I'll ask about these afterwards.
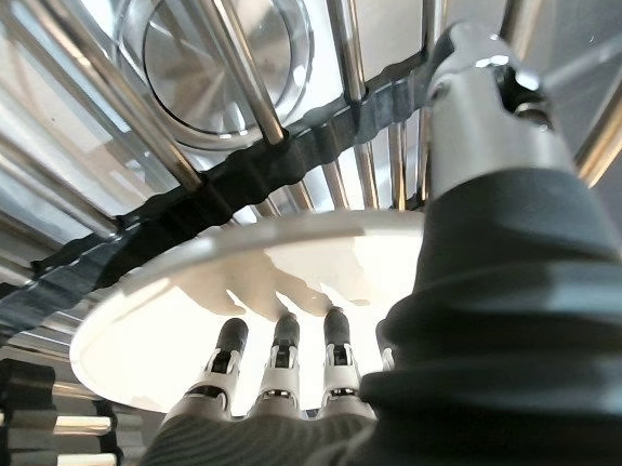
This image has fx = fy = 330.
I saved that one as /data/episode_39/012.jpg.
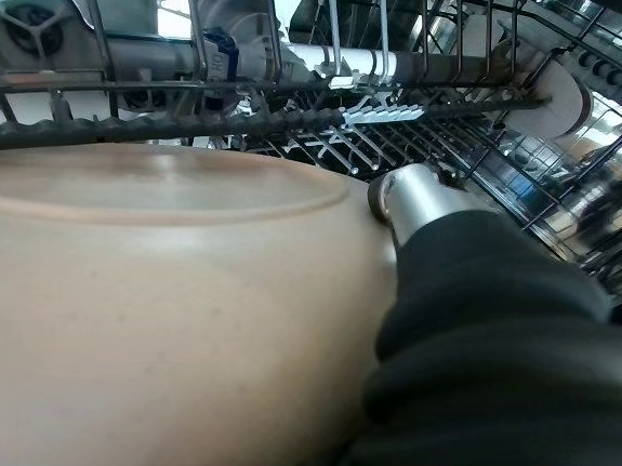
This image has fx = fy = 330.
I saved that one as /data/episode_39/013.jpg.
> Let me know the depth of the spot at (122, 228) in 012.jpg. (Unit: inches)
~4.6 inches
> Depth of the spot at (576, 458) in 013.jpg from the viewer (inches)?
~1.5 inches
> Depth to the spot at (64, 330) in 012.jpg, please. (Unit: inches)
~5.3 inches
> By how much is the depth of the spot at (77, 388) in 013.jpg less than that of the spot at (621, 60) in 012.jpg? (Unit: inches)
12.4 inches
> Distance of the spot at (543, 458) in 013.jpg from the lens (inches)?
~1.5 inches
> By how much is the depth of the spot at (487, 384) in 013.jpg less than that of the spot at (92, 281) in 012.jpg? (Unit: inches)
3.1 inches
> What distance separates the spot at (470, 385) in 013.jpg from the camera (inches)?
~1.8 inches
